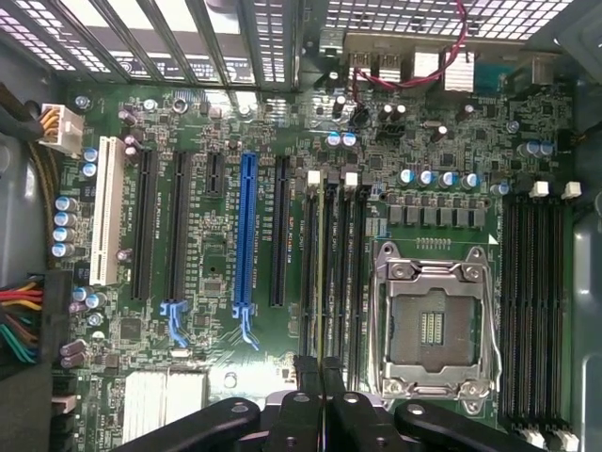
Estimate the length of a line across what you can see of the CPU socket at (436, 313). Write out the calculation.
True size ≈ 8.3 cm
Endpoints: (432, 397), (439, 261)
Size in pixels = √((439 - 432)² + (397 - 261)²) = 136 px
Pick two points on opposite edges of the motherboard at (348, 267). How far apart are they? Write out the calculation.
True size ≈ 31.1 cm
Endpoints: (71, 268), (569, 267)
Size in pixels = √((569 - 71)² + (268 - 267)²) = 498 px
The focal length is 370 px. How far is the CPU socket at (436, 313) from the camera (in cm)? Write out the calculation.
Depth = focal length · true size / size in pixels = 370 · 8.3 / 136 = 22.6 cm
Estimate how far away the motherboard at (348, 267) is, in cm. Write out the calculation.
Depth = focal length · true size / size in pixels = 370 · 31.1 / 498 = 23.1 cm
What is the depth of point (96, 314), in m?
0.22
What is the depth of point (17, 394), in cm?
17.4
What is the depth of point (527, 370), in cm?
22.8
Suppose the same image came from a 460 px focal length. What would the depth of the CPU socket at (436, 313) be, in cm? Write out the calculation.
Depth = focal length · true size / size in pixels = 460 · 8.3 / 136 = 28.1 cm
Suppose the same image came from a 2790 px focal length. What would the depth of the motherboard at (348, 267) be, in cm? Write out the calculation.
Depth = focal length · true size / size in pixels = 2790 · 31.1 / 498 = 174.2 cm
